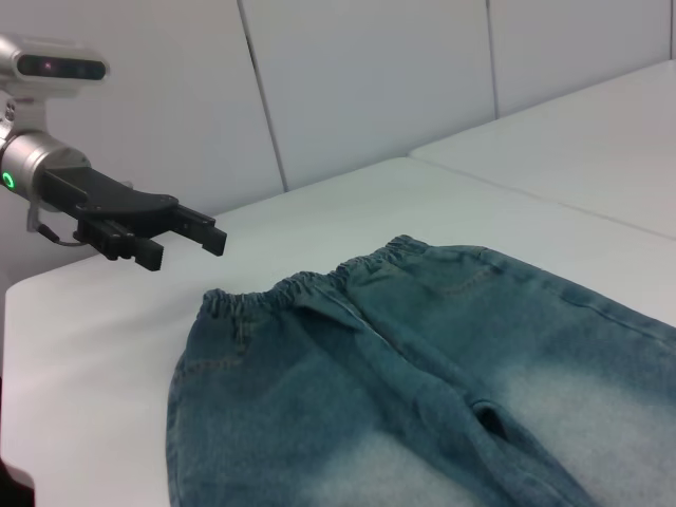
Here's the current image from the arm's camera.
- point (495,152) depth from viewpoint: 90.0cm
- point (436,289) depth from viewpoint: 57.9cm
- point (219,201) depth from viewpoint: 92.3cm
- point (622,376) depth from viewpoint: 43.0cm
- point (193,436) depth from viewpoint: 46.8cm
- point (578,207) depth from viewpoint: 68.4cm
